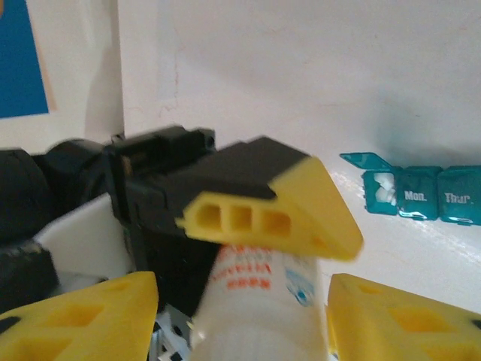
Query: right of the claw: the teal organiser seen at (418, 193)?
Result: Yep
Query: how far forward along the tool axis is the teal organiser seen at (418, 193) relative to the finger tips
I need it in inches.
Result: 5.0 inches
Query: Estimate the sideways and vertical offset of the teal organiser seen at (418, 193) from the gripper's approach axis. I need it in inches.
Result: Right by 5.3 inches, then down by 1.5 inches
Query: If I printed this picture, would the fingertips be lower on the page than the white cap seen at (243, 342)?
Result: Nope
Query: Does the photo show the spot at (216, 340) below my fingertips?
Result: Yep
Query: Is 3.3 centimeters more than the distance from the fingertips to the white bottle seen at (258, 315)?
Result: Yep
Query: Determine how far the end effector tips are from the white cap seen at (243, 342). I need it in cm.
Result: 2.0 centimeters
